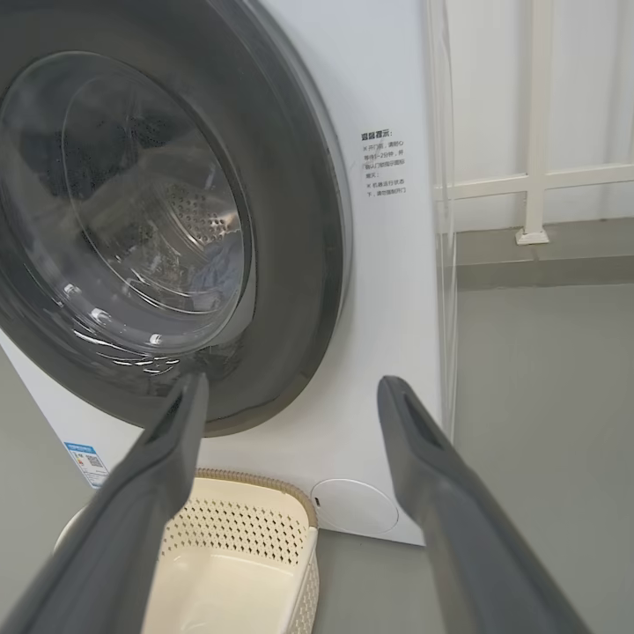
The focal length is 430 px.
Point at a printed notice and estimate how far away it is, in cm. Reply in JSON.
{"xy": [382, 148], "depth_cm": 29.8}
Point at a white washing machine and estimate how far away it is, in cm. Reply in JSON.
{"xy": [265, 187], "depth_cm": 30.5}
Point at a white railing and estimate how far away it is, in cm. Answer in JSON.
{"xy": [527, 183], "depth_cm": 92.8}
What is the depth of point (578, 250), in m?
0.94
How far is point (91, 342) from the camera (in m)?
0.50
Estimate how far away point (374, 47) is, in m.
0.27
